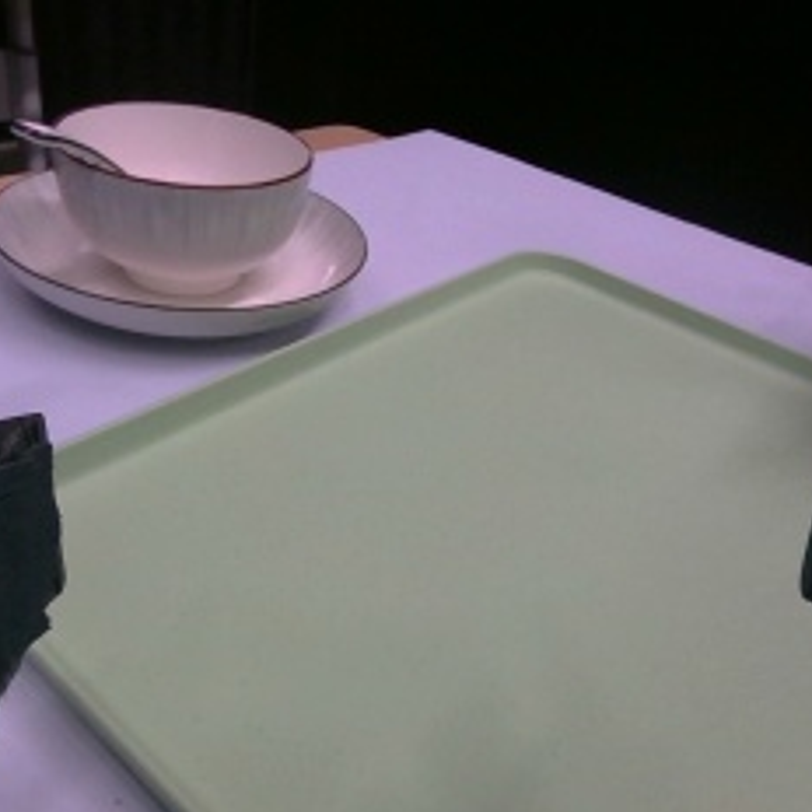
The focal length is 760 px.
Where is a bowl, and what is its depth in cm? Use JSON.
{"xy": [187, 218], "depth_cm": 30.4}
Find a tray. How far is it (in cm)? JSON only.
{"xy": [435, 621], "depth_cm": 22.7}
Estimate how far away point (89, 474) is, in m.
0.254
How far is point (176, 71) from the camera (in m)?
2.455
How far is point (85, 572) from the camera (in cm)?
22.1
